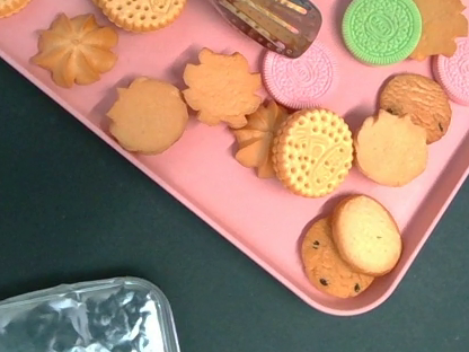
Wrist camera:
**Question:** With the pink tray at (258, 214) as reference, answer right or left: where is the orange cookie at (390, 138) in the image?
**Answer:** Right.

**Question:** Is the orange cookie at (390, 138) narrow enough to fit between gripper fingers opened all the way to 2 centimeters? (yes/no)
**Answer:** No.

**Question:** If someone slid the pink tray at (258, 214) over to the orange cookie at (390, 138), would it travel up or down in the frame?
**Answer:** Up.

